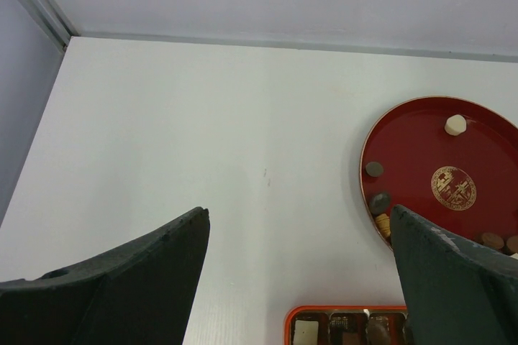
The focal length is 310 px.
Any idea how wide the gold emblem located at (453,186) is? Give it in mm. Number only.
=> 71
Estimate the distance that separates the glossy round red plate located at (491,159) and the gold emblem located at (453,186). Give it in mm. Number only.
=> 89
